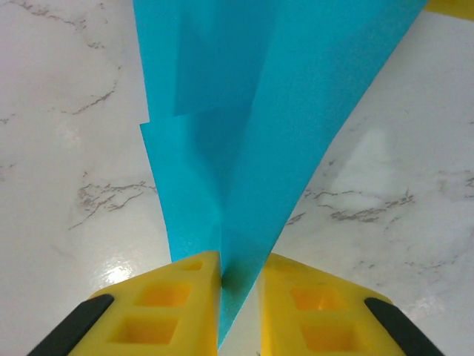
Query: Measure how far the narrow turquoise paper plane located at (254, 83) is from the gripper's fingertips. Use inches. Digits only.
Result: 2.6
